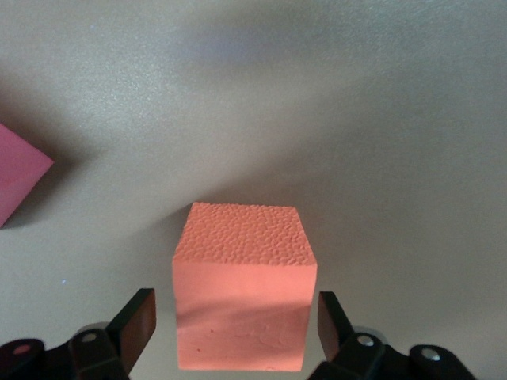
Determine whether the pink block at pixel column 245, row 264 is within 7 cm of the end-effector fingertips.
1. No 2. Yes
2
